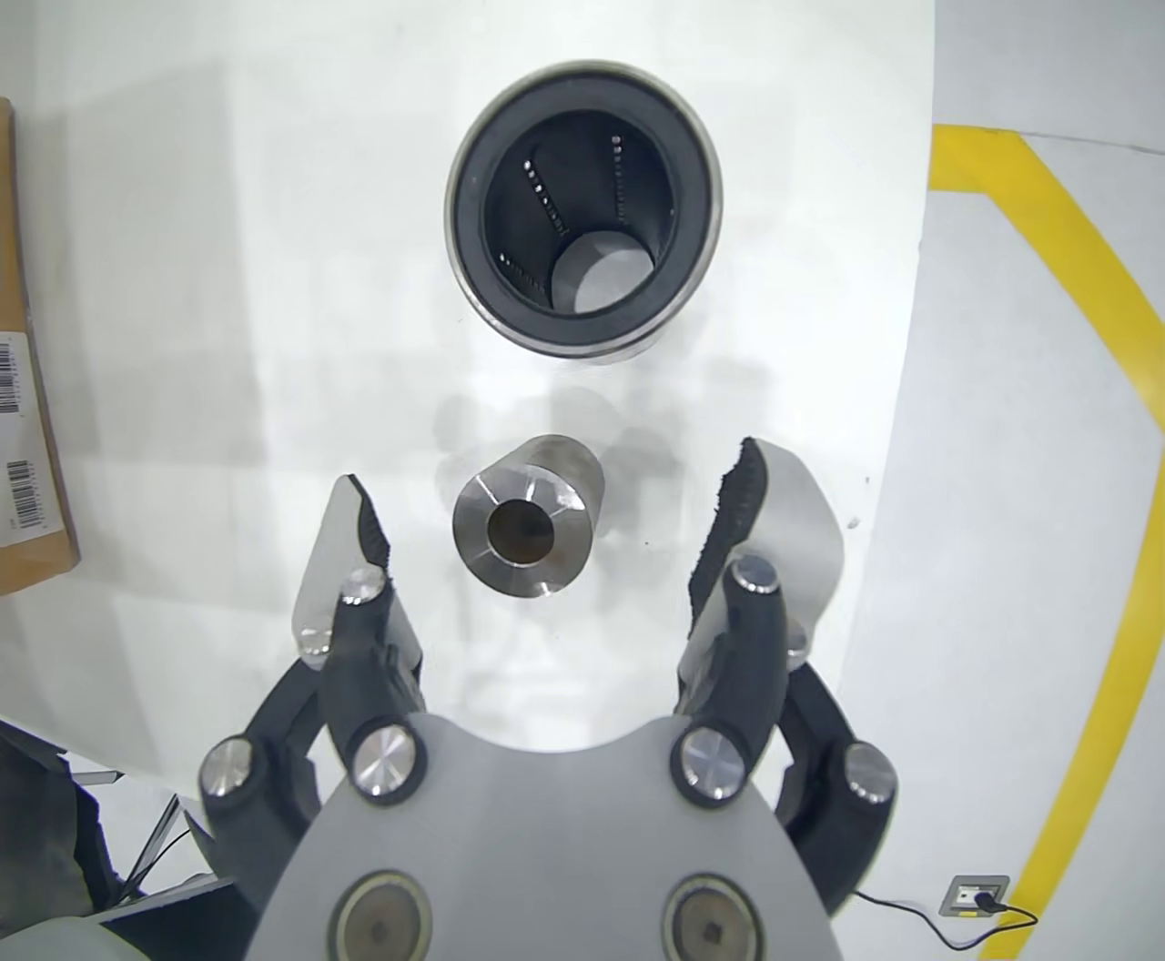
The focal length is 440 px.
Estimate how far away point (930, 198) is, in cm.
61.8
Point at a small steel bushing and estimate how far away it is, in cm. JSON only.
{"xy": [527, 533], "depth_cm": 11.2}
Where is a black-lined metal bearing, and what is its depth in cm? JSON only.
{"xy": [586, 214], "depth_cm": 12.2}
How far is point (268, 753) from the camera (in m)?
0.07
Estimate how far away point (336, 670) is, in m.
0.07
